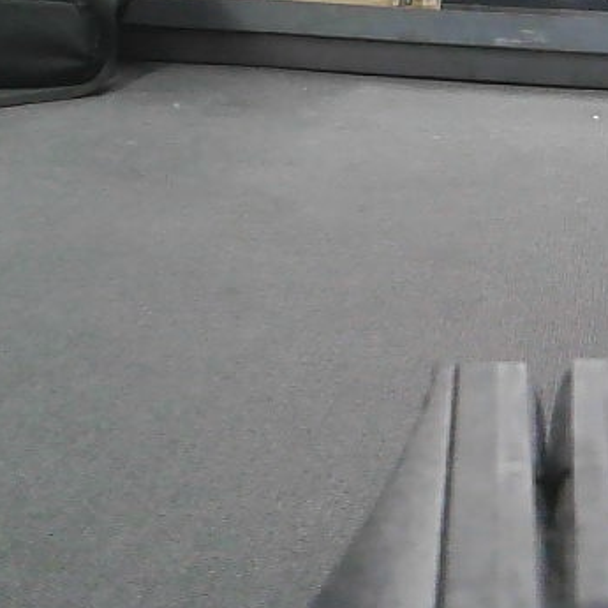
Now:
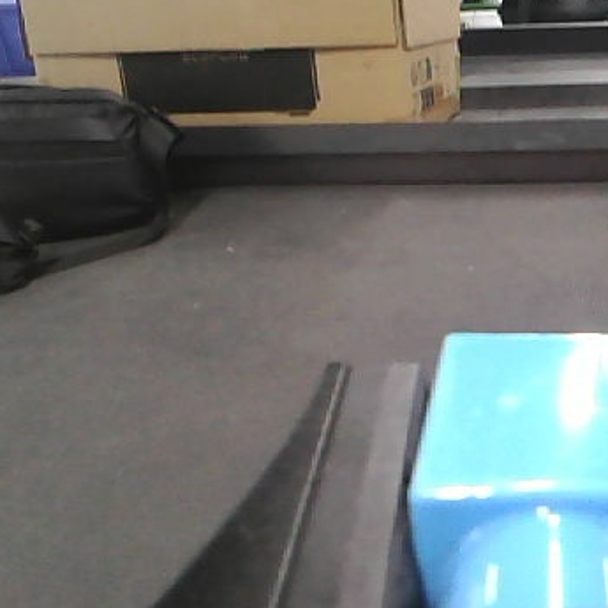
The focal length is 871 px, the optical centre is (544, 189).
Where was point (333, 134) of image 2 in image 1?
[301, 12]
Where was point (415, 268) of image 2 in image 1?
[375, 134]
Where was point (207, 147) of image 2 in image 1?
[164, 16]
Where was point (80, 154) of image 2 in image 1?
out of view
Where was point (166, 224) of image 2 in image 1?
[110, 81]
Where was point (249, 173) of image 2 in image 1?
[207, 50]
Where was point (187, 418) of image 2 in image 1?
[103, 224]
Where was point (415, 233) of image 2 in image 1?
[379, 110]
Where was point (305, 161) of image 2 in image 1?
[269, 41]
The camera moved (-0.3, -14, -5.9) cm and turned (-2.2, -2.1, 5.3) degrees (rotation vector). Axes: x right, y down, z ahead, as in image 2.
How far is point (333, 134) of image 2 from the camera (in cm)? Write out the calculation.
Same point in image 1: (301, 12)
Lens distortion: small
Corrected for the turn = (301, 12) rotated by (2.2, 2.1, -5.3) degrees = (316, 1)
Parallax in y = 1 - 134 = -133 px
Pixels from centre = 1 - 189 = -188 px
Depth = (focal length * move down - pixels from centre * move ahead) / parallax = (871 * (-14) - (-188) * (-5.9)) / (-133) = (-12194 - 1109.2) / (-133) = -13303.2 / (-133) = 100.0 cm
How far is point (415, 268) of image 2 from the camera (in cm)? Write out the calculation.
Same point in image 1: (375, 134)
Lens distortion: small
Corrected for the turn = (375, 134) rotated by (2.2, 2.1, -5.3) degrees = (402, 115)
Parallax in y = 115 - 268 = -153 px
Pixels from centre = 115 - 189 = -74 px
Depth = (focal length * move down - pixels from centre * move ahead) / parallax = (871 * (-14) - (-74) * (-5.9)) / (-153) = (-12194 - 436.6) / (-153) = -12630.6 / (-153) = 82.6 cm
